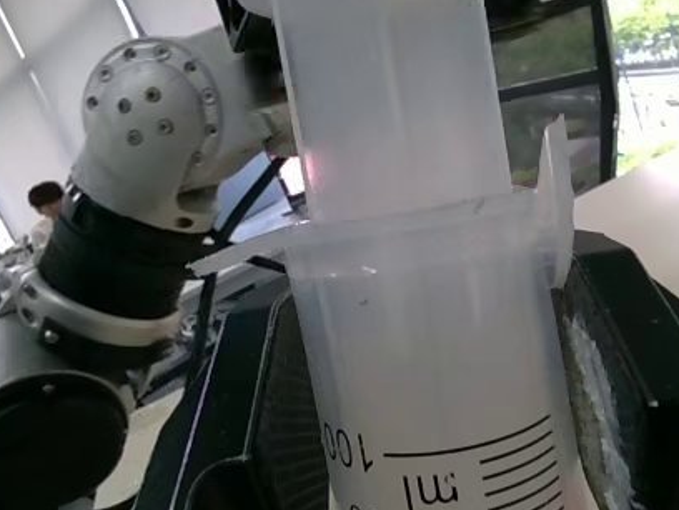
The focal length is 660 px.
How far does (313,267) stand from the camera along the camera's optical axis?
8.0cm

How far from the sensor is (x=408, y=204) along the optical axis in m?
0.079

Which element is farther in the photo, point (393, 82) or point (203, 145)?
point (203, 145)

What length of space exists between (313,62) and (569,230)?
0.126 ft

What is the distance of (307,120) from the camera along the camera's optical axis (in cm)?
8.4

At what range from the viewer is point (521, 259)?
0.252 ft

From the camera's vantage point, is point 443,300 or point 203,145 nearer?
point 443,300

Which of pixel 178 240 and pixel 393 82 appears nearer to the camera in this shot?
pixel 393 82

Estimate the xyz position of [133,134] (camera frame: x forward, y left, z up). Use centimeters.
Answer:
(23.6, 7.3, 4.3)

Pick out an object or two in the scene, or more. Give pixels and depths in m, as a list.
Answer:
- thick graduated syringe [420, 397]: 0.077 m

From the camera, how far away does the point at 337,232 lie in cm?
7.8

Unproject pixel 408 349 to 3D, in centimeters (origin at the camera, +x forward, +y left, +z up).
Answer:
(7.7, -0.8, -1.1)

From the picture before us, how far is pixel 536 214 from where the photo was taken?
7.8 centimetres

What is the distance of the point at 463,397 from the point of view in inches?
3.02

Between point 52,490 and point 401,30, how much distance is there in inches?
10.43

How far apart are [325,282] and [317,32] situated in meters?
0.031

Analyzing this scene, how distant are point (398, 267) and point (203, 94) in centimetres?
17.7

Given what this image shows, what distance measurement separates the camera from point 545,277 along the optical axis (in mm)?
80
